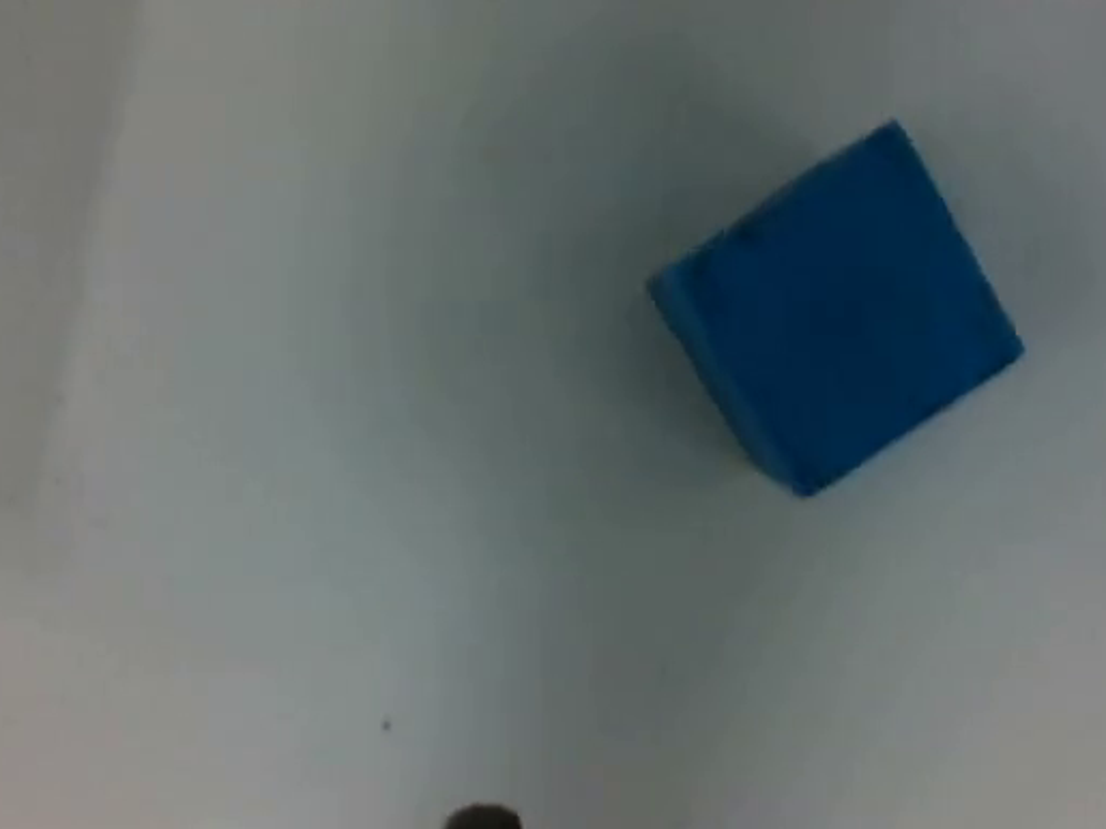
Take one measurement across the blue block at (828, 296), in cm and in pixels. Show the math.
True size ~ 4.9 cm
Endpoints: (766, 203), (915, 426)
Size in pixels = sqrt((915 - 766)**2 + (426 - 203)**2) = 268 px
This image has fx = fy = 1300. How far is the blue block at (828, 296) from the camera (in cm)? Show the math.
Depth = focal length * true size / size in pixels = 1300 * 4.9 / 268 = 23.8 cm
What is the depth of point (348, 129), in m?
0.274
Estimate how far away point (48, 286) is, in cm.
27.4
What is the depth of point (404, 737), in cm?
29.3
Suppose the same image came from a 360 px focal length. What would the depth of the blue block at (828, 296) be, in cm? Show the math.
Depth = focal length * true size / size in pixels = 360 * 4.9 / 268 = 6.6 cm
